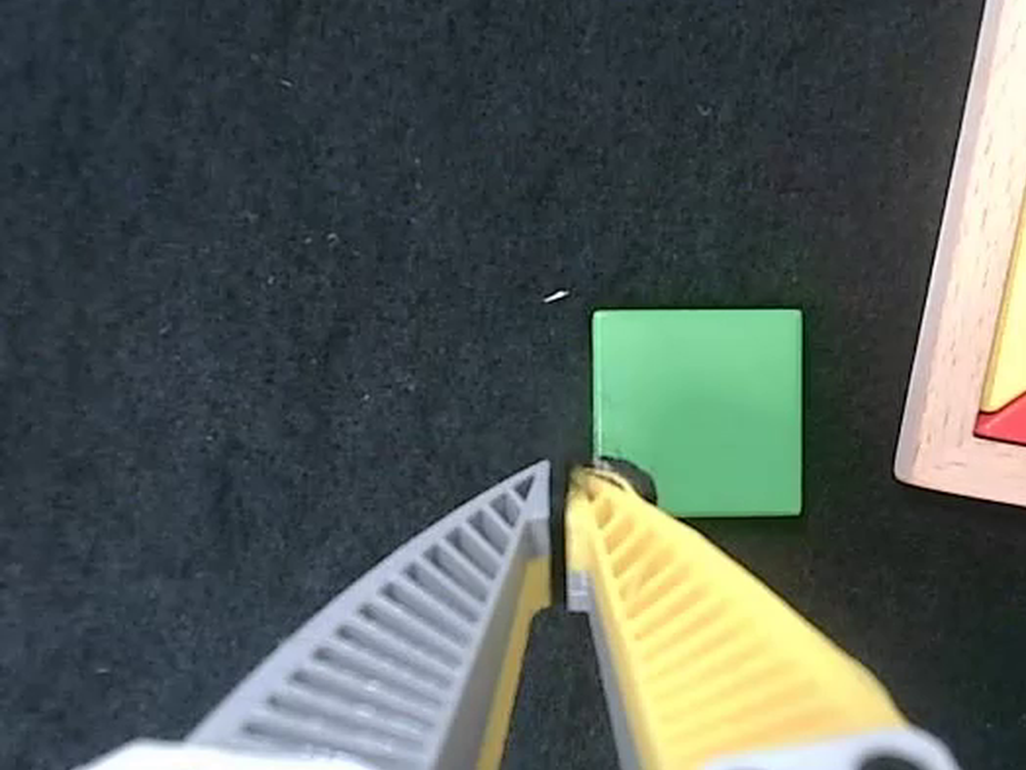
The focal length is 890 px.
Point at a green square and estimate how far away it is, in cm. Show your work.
Position in the image: (694, 386)
Endpoints: (698, 310), (698, 516)
Apparent size = 516 - 310 = 206 px
Real size ≈ 3.4 cm
Depth = focal length * real size / apparent size = 890 * 3.4 / 206 = 14.7 cm
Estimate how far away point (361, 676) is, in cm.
9.0
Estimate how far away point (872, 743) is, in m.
0.076
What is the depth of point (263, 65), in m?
0.158
